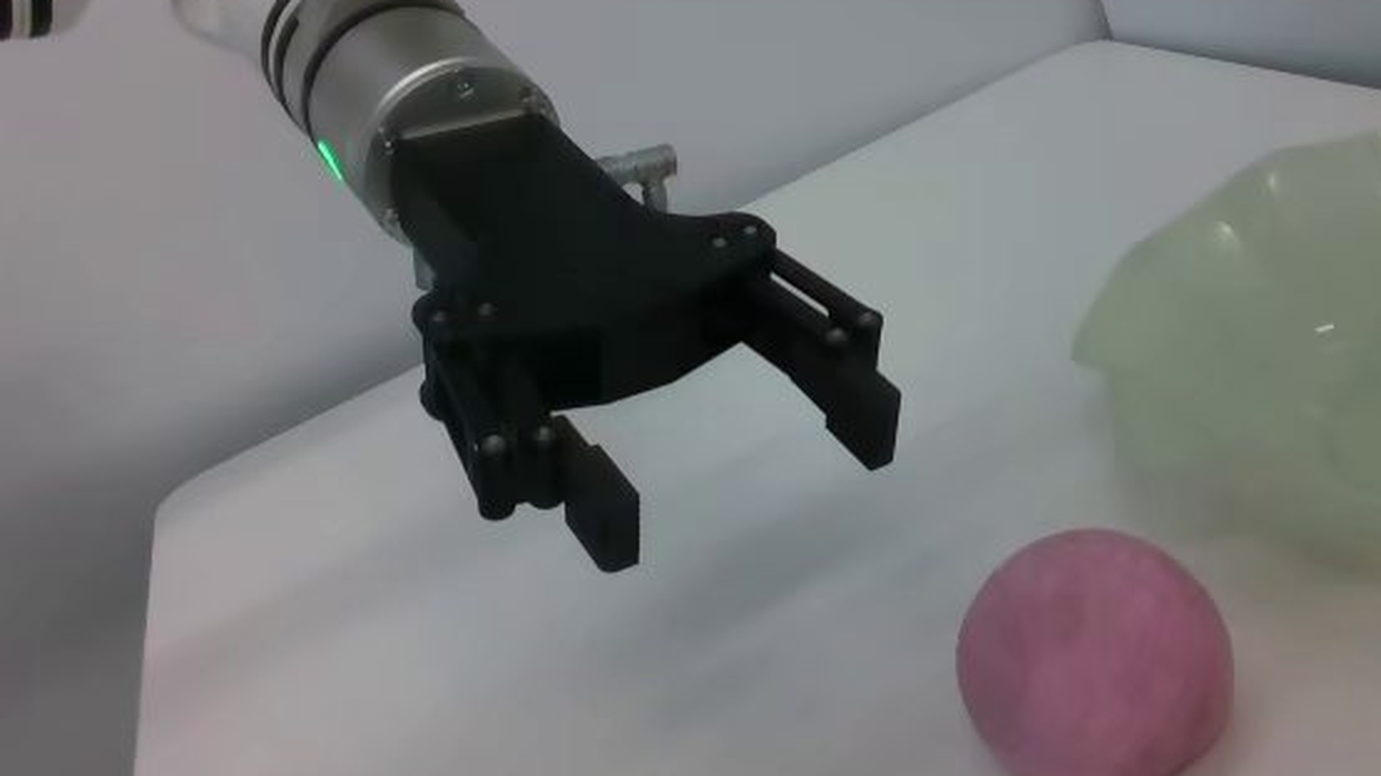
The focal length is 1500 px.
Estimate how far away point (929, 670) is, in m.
0.443
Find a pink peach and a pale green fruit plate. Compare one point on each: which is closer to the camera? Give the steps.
Pink peach: at (1096, 662), depth ≈ 35.8 cm
Pale green fruit plate: at (1357, 359), depth ≈ 49.9 cm
Compare the depths: 35.8 < 49.9
Closer to the camera: pink peach
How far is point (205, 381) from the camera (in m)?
0.813
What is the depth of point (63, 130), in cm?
75.8
